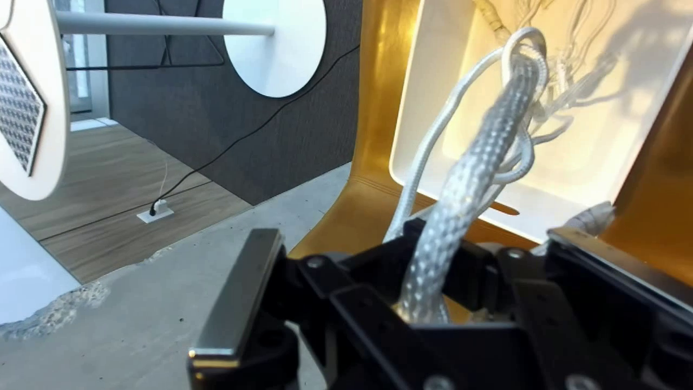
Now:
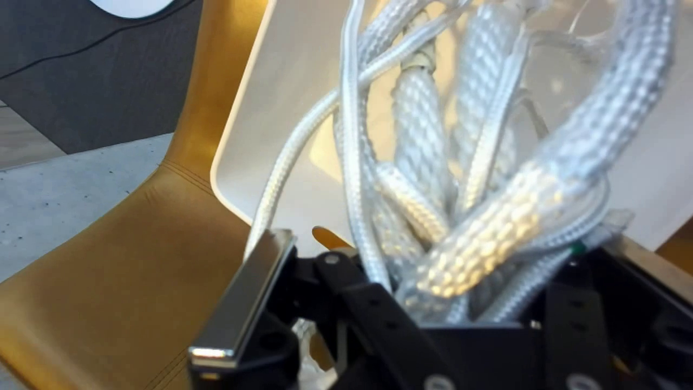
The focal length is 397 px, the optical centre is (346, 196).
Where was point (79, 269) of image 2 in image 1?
[325, 239]
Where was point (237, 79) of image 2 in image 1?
[387, 115]
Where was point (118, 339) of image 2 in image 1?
hidden
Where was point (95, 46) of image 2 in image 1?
[264, 123]
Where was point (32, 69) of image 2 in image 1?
[225, 150]
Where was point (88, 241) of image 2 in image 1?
[324, 225]
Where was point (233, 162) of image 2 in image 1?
[400, 159]
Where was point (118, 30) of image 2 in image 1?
[281, 107]
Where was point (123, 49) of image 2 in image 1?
[283, 119]
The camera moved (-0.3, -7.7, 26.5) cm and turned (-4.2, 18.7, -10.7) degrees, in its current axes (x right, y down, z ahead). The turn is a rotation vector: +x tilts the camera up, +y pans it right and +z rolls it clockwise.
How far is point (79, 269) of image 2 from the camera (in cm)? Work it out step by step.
Match in image 1: (325, 239)
Lens distortion: small
Without the rotation = (325, 239) rotated by (4.2, -18.7, 10.7) degrees = (183, 194)
Disparity in x = 183 - 79 = 104 px
Pixels from centre = 183 - 346 = -163 px
Depth = (focal length · move right - pixels from centre · move ahead) / disparity = (397 · (-0.3) - (-163) · 26.5) / 104 = (-119.1 - (-4319.5)) / 104 = 4200.4 / 104 = 40.4 cm
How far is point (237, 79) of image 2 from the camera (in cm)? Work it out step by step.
Match in image 1: (387, 115)
Lens distortion: small
Without the rotation = (387, 115) rotated by (4.2, -18.7, 10.7) degrees = (274, 80)
Disparity in x = 274 - 237 = 37 px
Pixels from centre = 274 - 346 = -72 px
Depth = (focal length · move right - pixels from centre · move ahead) / disparity = (397 · (-0.3) - (-72) · 26.5) / 37 = (-119.1 - (-1908)) / 37 = 1788.9 / 37 = 48.3 cm
